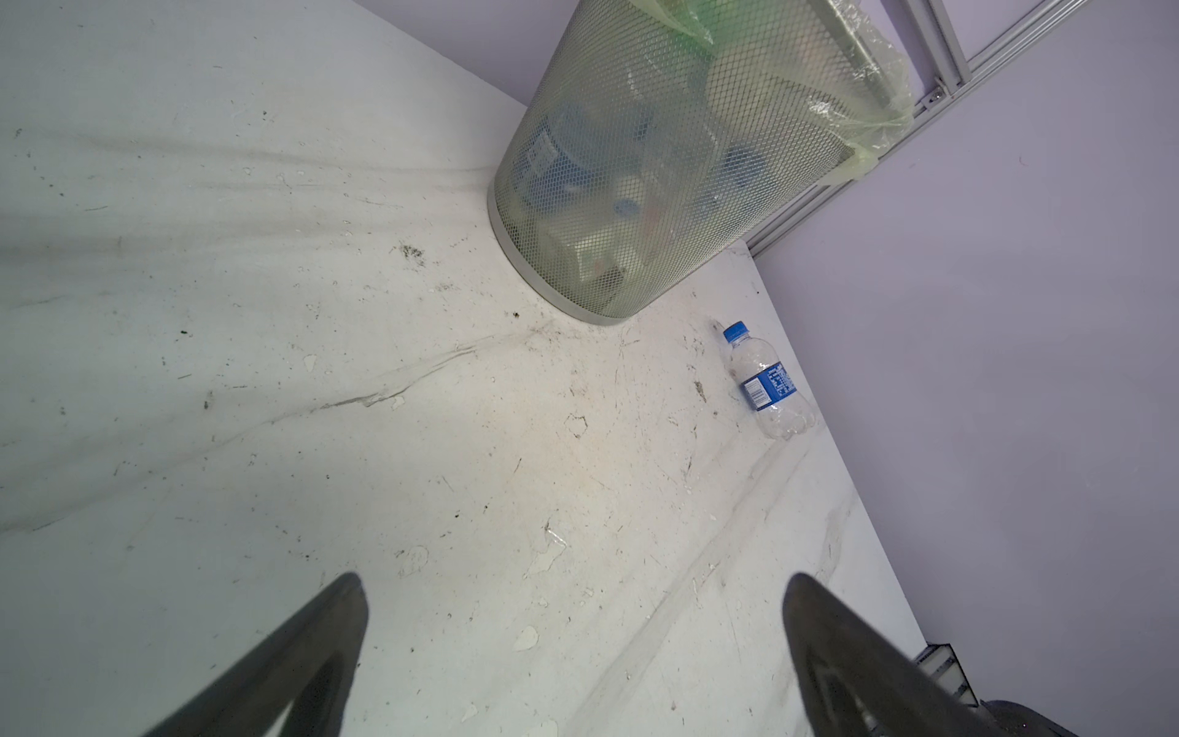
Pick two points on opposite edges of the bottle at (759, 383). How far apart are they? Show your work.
True span: about 5.6 cm
Opposite edges: (745, 393), (783, 368)
Apparent span = sqrt((783 - 745)^2 + (393 - 368)^2) = 45 px
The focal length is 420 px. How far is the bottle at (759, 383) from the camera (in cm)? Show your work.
Distance = focal length * true span / apparent span = 420 * 5.6 / 45 = 52.3 cm
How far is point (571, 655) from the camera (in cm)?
27.1
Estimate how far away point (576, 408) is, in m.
0.374
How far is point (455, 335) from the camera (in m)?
0.331
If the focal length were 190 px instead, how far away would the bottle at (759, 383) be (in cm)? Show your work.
Distance = focal length * true span / apparent span = 190 * 5.6 / 45 = 23.6 cm
